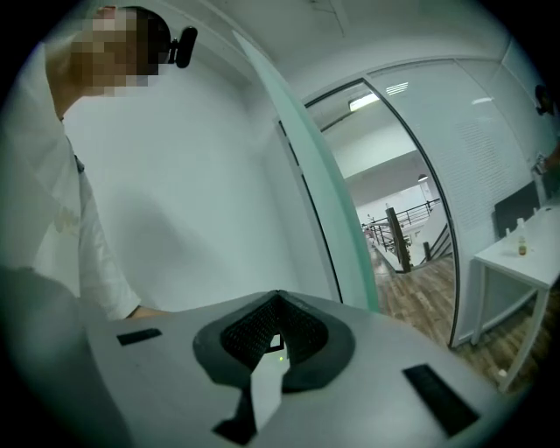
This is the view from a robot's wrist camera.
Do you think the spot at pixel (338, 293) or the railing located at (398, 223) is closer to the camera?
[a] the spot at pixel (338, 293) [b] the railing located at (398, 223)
a

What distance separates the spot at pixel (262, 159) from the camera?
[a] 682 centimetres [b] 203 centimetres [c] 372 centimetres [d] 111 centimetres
d

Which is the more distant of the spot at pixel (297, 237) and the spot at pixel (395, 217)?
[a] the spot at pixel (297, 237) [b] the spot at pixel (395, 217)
b

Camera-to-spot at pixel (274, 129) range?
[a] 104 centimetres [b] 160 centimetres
a

